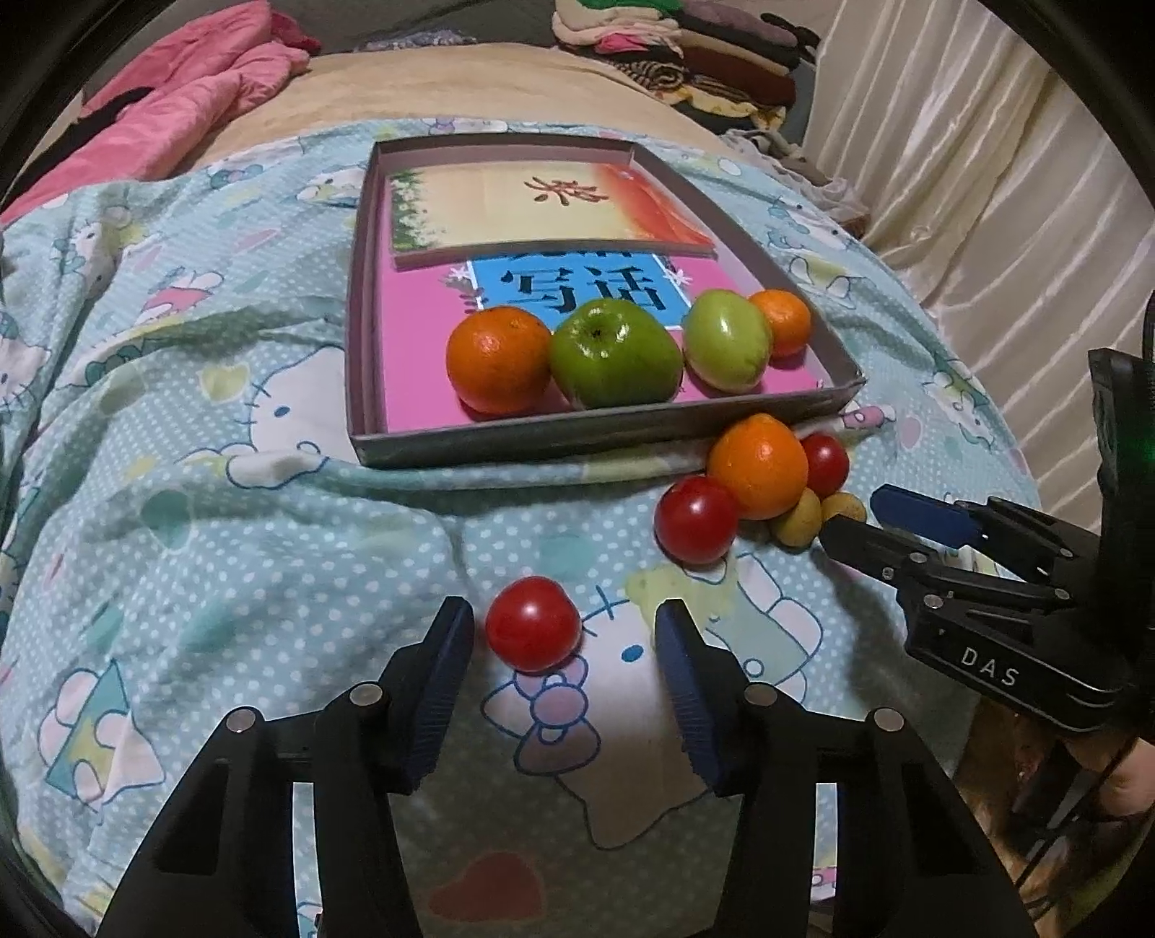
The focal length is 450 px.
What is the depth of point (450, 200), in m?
0.230
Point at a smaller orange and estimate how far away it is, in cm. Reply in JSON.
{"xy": [780, 323], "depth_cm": 19.4}
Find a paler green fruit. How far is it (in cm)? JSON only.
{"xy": [725, 340], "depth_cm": 16.9}
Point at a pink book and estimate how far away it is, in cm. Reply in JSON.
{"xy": [411, 360], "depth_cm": 17.3}
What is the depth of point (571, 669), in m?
0.133
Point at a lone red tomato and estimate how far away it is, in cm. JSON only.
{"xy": [532, 624], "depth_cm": 12.5}
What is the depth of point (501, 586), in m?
0.143
